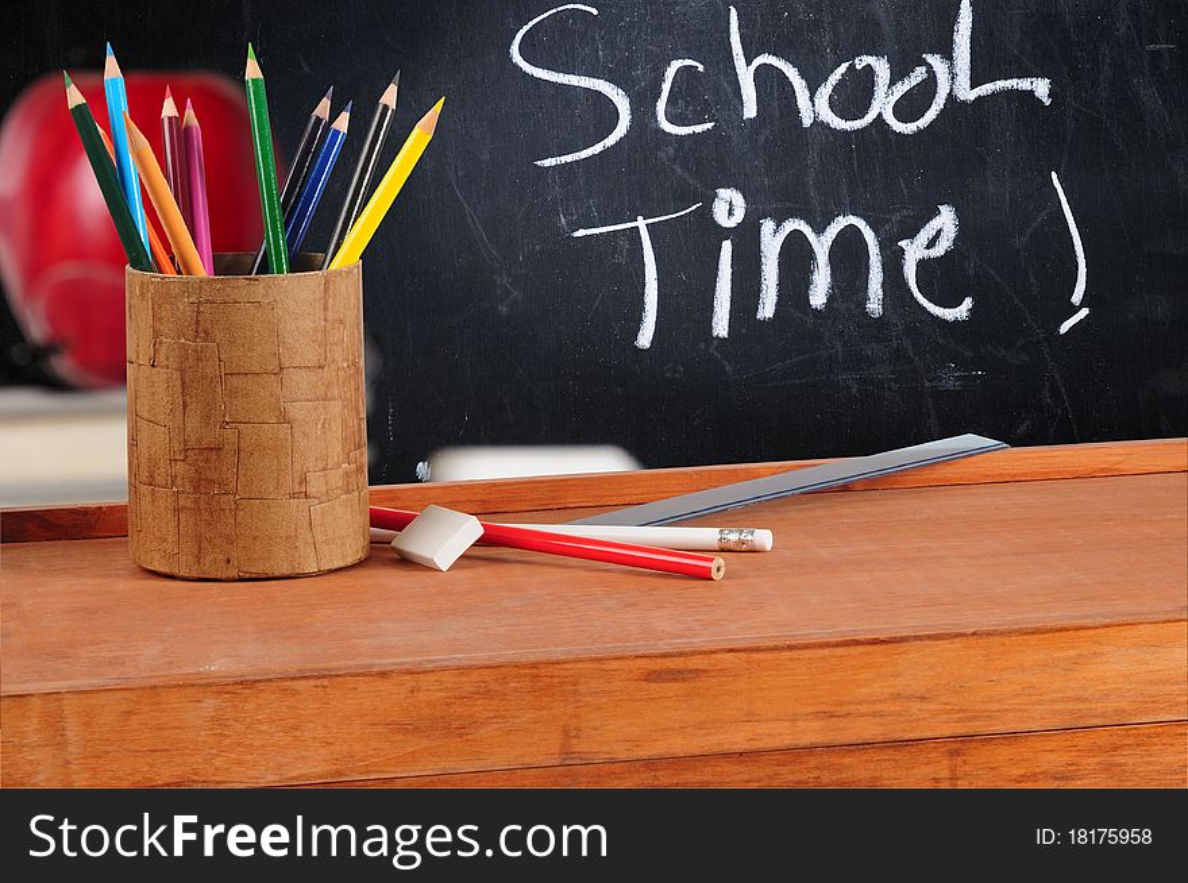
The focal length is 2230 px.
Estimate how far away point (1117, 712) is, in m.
0.72
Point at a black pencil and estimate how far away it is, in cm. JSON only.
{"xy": [363, 169], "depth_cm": 78.6}
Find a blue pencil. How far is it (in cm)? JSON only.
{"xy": [122, 141], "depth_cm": 77.2}
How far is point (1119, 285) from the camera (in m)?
0.95
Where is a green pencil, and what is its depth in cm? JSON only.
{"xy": [265, 165], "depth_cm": 76.7}
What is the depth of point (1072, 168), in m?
0.94
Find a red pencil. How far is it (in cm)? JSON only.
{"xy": [575, 547], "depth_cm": 79.6}
